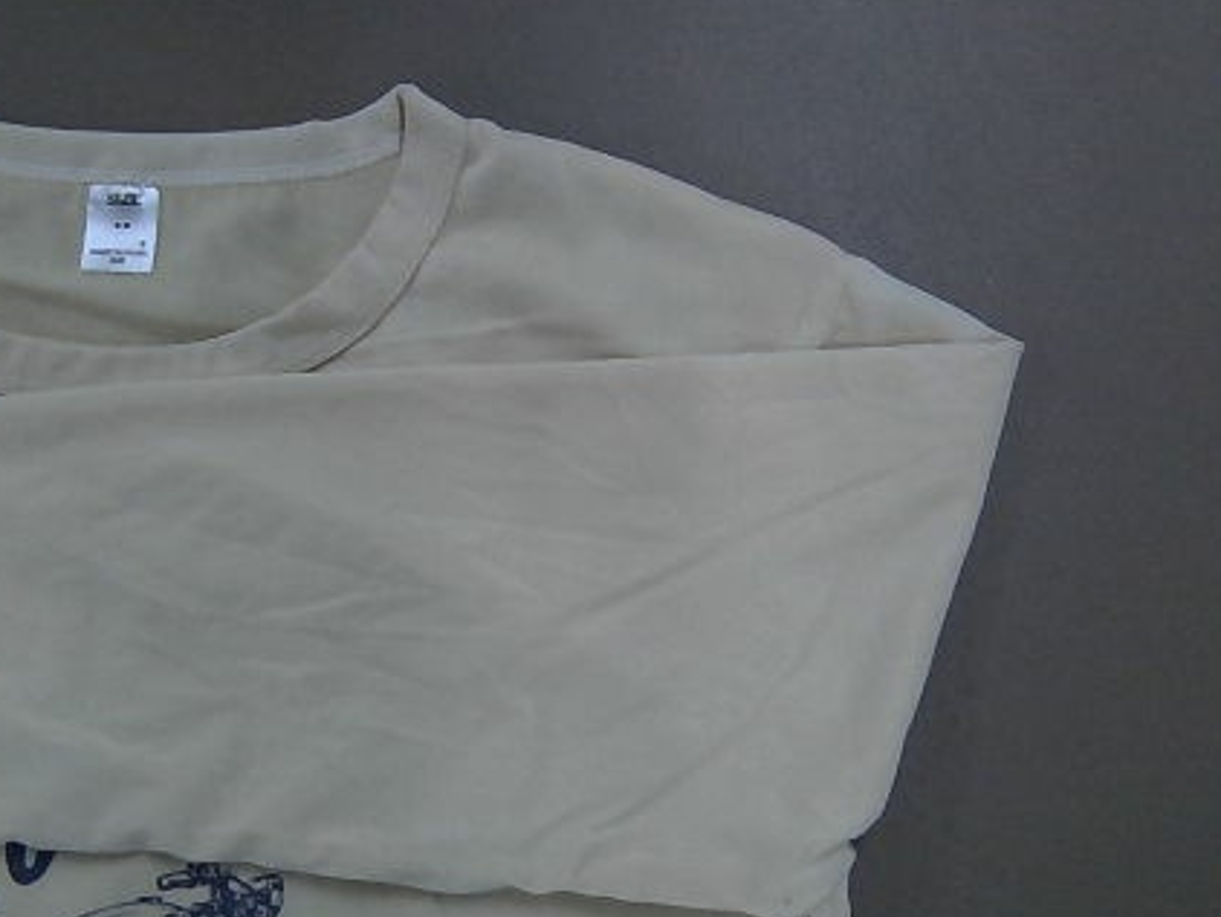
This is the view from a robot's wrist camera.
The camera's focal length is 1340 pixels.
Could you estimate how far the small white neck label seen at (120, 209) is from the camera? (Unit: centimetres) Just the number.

38.0

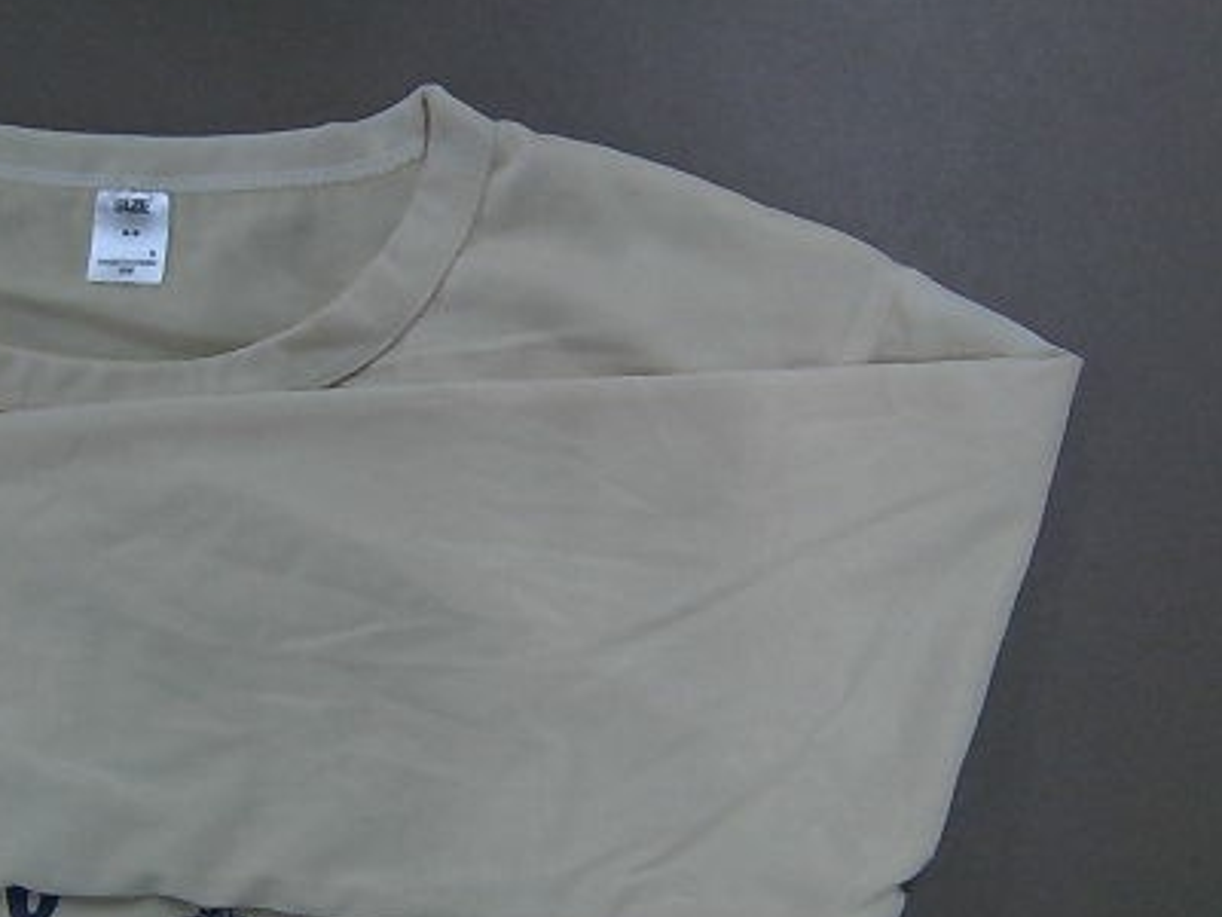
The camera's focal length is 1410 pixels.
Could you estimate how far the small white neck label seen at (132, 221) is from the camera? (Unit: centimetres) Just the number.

38.0

